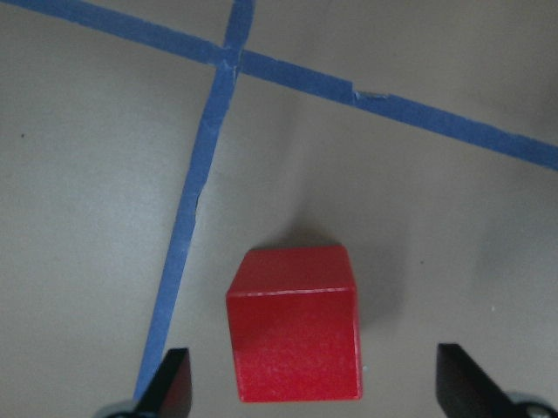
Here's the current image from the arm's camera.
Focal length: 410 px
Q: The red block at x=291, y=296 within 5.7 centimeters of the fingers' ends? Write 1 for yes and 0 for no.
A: 1
